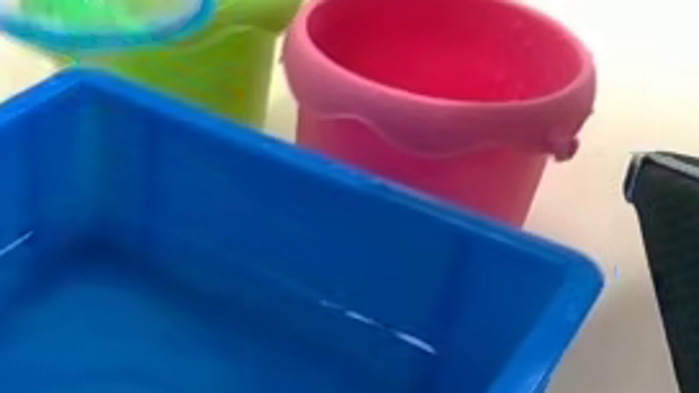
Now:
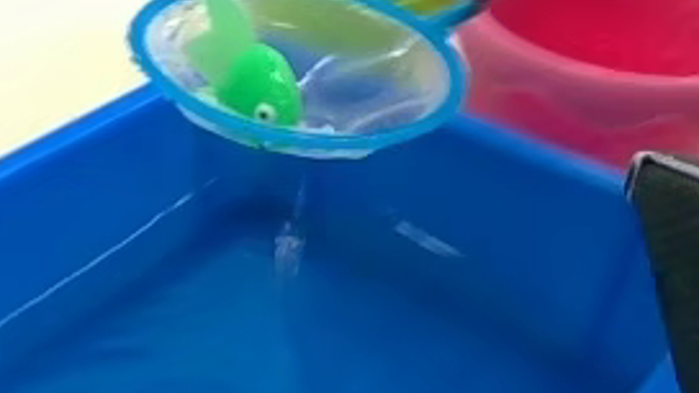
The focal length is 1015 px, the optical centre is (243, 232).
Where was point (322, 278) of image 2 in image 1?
[158, 315]
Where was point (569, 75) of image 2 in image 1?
[392, 101]
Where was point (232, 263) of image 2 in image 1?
[64, 303]
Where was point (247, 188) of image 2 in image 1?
[79, 225]
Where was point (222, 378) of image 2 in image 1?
out of view
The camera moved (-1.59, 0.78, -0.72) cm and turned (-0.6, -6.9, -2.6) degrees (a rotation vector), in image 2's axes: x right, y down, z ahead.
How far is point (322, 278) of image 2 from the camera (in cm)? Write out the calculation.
Same point in image 1: (158, 315)
Lens distortion: small
Corrected for the turn = (158, 315) rotated by (0.6, 6.9, 2.6) degrees = (277, 303)
Disparity in x = 277 - 322 = -45 px
Pixels from centre = 277 - 243 = 34 px
Depth = (focal length * move right - pixels from centre * move ahead) / disparity = (1015 * (-1.59) - 34 * (-0.72)) / (-45) = (-1613.85 - (-24.48)) / (-45) = -1589.37 / (-45) = 35.3 cm
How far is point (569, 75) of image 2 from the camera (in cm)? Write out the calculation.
Same point in image 1: (392, 101)
Lens distortion: small
Corrected for the turn = (392, 101) rotated by (0.6, 6.9, 2.6) degrees = (526, 97)
Disparity in x = 526 - 569 = -43 px
Pixels from centre = 526 - 243 = 283 px
Depth = (focal length * move right - pixels from centre * move ahead) / disparity = (1015 * (-1.59) - 283 * (-0.72)) / (-43) = (-1613.85 - (-203.76)) / (-43) = -1410.09 / (-43) = 32.8 cm
